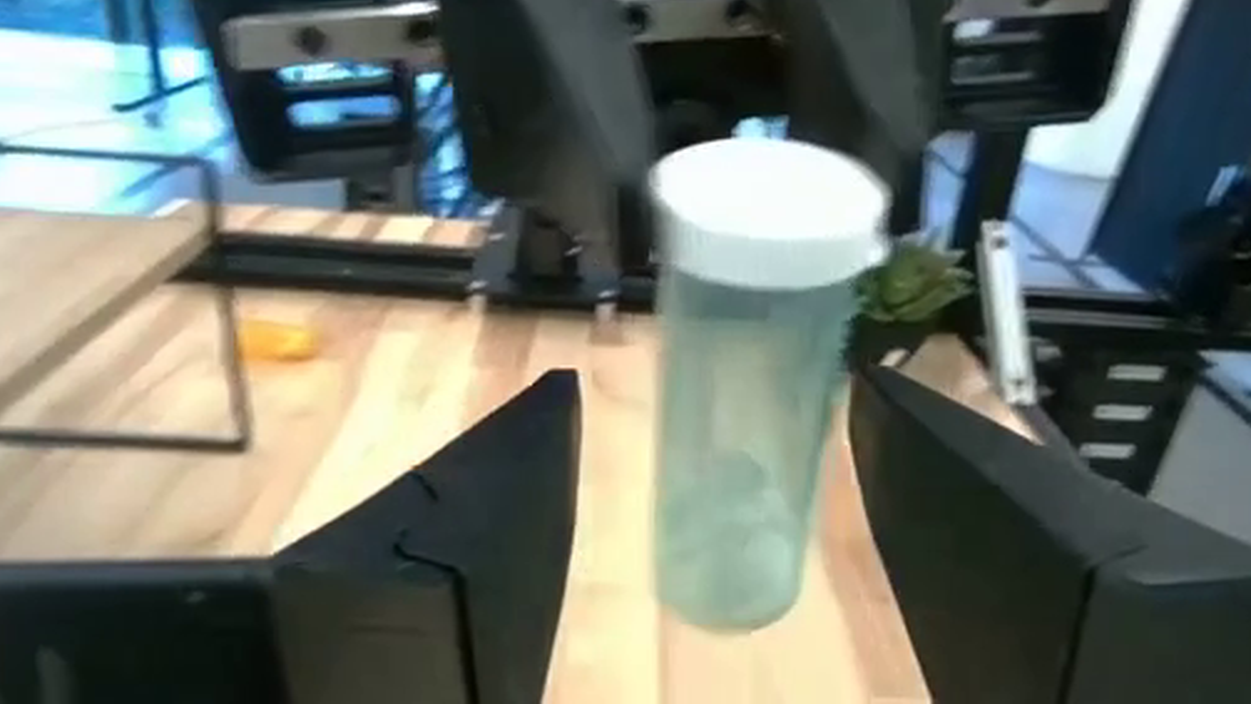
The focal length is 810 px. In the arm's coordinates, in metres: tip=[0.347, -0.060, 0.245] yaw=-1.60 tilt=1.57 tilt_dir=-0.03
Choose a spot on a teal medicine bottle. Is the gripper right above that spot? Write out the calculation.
Teal medicine bottle: at (752, 431)
Going straight down, the gripper lands at: (714, 404)
Gap right in the picture ≈ 0.003 m
Gap up in the picture ≈ -0.018 m
Picture right, in the arm's axes = (cos(yaw), sin(yaw)) = (cos(-1.60), sin(-1.60)) = (-0.029, -1.000)
Picture up, in the arm's axes = (-sin(yaw), cos(yaw)) = (1.000, -0.029)
Move = gap right × picture right + gap up × picture up = 0.003 × (-0.029, -1.000) + (-0.018) × (1.000, -0.029) = (-0.018, -0.002) m
Goal = tip + move = (0.347, -0.060) + (-0.018, -0.002) = (0.329, -0.062) m
Length of the move = √((-0.018)² + (-0.002)²) = 0.018 m
Lined up (within 0.02 m)? 0.018 < 0.02, so yes
